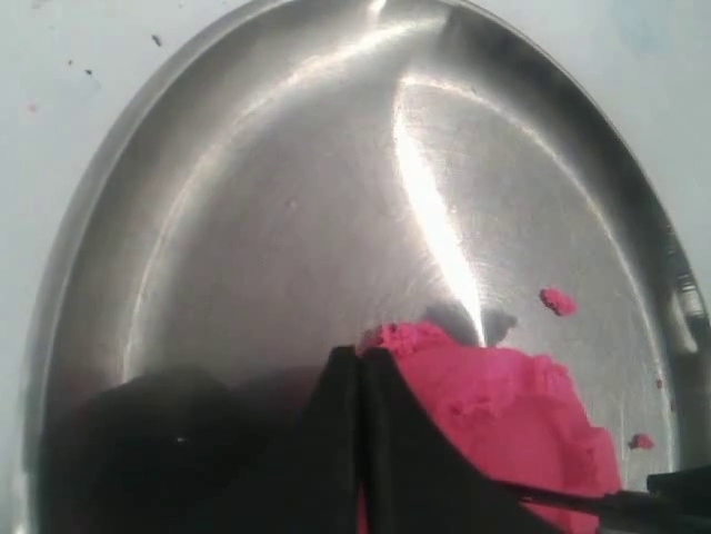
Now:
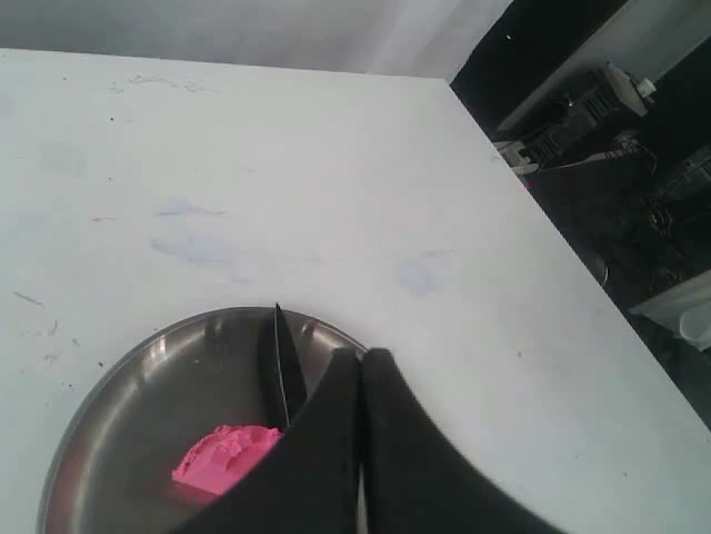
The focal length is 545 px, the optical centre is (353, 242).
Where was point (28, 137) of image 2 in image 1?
out of view
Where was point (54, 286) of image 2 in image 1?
out of view
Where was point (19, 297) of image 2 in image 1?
out of view
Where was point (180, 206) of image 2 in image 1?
out of view
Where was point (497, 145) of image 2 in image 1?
out of view
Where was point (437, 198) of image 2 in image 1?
out of view
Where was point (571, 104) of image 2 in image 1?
out of view
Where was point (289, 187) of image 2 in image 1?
out of view
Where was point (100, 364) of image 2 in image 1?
[151, 43]
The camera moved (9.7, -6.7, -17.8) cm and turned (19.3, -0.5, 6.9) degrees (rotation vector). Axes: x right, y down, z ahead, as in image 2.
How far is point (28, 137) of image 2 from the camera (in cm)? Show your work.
Match in image 1: out of view, so can't triangulate
Estimated depth ≈ 39.7 cm
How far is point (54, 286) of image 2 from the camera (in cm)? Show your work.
Match in image 1: out of view, so can't triangulate
Estimated depth ≈ 34.1 cm
